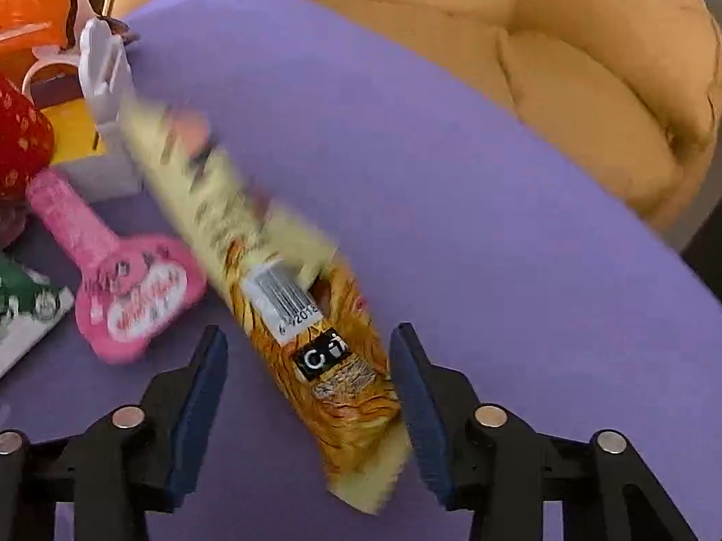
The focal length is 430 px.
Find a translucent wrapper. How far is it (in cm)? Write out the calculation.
Position in the image: (293, 294)
Endpoints: (235, 316), (338, 254)
Size in pixels = √((338 − 235)² + (316 − 254)²) = 120 px
Real size ≈ 3.5 cm
Depth = focal length × real size / size in pixels = 430 × 3.5 / 120 = 12.5 cm
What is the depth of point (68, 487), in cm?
6.1
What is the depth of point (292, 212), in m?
0.184
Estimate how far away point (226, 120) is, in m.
0.226
